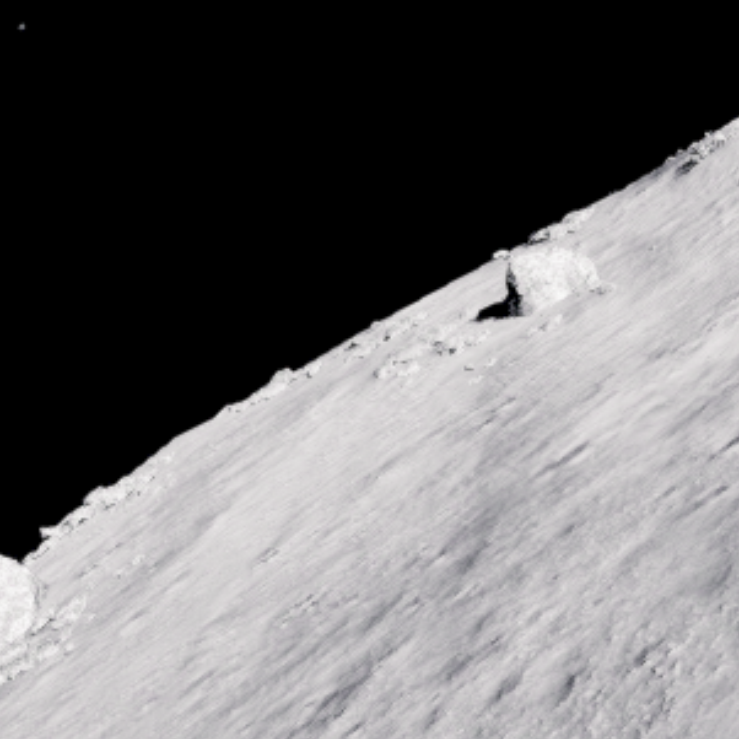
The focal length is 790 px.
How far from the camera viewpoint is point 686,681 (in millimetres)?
8356

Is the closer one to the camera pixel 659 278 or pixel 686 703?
pixel 686 703

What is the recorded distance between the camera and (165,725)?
1633 cm

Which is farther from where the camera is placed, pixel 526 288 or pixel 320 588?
pixel 526 288

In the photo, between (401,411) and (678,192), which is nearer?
(401,411)

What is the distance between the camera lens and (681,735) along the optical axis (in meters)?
7.71

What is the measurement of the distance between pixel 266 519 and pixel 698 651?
695 inches

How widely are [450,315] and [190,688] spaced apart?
23.1 metres

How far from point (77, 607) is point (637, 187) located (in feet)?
117

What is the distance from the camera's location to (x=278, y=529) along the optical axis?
23.5 meters

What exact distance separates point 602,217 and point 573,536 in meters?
31.6

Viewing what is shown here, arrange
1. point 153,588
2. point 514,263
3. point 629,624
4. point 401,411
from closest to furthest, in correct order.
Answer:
point 629,624
point 153,588
point 401,411
point 514,263

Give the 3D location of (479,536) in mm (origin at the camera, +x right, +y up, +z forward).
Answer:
(2112, -3176, 15633)

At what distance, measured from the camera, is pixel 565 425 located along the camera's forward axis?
1845 centimetres

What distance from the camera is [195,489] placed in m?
32.7

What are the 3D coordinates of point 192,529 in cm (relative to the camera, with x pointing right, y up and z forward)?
(-629, -556, 2818)

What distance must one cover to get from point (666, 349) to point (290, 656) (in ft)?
36.3

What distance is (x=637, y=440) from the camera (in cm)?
1535

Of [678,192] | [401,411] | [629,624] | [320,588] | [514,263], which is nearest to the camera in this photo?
[629,624]

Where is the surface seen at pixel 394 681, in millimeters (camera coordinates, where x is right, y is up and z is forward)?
(350, -4688, 12420)

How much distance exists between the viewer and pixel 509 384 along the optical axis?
2389 centimetres

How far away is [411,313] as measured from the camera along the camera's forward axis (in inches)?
1651

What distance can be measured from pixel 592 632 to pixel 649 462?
4565mm
